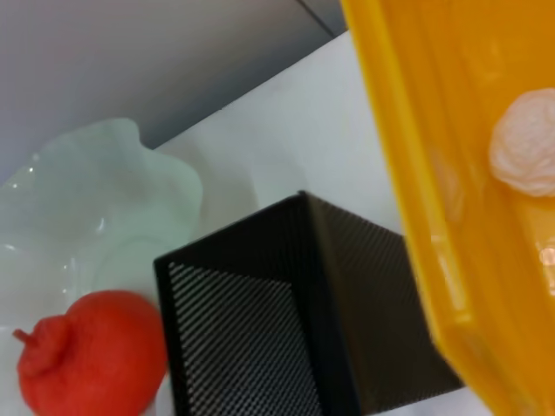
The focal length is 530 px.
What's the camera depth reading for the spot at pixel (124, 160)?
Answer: about 13.0 inches
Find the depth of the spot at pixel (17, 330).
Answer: about 11.1 inches
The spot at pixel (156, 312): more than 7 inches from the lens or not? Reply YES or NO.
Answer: YES
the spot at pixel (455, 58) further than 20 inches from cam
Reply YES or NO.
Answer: NO
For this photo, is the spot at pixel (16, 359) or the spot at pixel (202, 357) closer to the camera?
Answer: the spot at pixel (202, 357)
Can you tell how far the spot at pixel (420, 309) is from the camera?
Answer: about 8.8 inches
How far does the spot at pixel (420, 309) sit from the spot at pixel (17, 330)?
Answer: about 8.1 inches
